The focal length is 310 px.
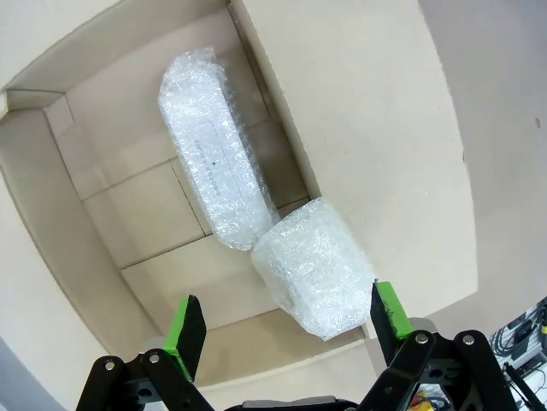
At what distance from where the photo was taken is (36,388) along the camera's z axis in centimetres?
45.7

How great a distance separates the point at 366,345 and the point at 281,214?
0.538 feet

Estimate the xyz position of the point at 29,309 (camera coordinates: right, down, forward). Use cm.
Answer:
(-25.1, 10.3, 23.6)

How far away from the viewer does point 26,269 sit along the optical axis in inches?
8.95

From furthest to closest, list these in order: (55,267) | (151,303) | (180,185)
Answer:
1. (151,303)
2. (180,185)
3. (55,267)

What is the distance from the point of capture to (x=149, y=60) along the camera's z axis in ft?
0.91

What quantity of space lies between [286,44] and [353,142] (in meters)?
0.08

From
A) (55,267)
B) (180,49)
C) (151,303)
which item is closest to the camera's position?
(55,267)

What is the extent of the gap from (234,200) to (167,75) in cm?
11.4

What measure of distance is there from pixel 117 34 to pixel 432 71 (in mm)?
262

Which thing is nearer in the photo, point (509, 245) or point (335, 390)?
point (335, 390)

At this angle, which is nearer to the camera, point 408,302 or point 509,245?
point 408,302

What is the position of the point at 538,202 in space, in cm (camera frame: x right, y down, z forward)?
(41.2, -1.0, 35.3)

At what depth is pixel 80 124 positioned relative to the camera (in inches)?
11.55

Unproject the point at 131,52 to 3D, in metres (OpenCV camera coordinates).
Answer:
(-0.149, -0.164, 0.272)

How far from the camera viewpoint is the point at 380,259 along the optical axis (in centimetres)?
24.0

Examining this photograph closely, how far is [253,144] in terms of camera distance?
31.0 cm

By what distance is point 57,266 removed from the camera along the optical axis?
24.7 centimetres

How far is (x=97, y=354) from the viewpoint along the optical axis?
10.45 inches

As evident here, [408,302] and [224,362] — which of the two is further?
[224,362]

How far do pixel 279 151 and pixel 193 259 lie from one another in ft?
0.52

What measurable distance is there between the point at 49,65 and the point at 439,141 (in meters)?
0.33

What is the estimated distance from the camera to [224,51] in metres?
0.28
